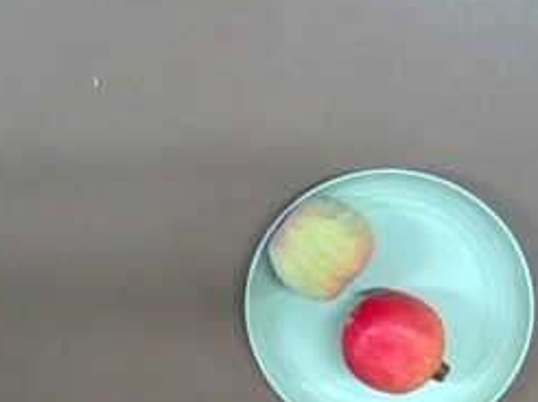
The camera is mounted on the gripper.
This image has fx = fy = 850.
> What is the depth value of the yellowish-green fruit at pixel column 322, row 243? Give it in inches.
about 24.0 in
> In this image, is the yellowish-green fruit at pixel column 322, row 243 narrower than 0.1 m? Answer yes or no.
yes
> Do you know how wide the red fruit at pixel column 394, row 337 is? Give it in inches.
about 3.0 in
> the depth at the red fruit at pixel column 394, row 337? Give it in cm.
about 61.5 cm
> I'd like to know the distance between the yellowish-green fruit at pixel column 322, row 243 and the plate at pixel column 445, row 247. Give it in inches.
about 4.4 in
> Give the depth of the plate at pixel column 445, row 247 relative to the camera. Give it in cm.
about 66.9 cm
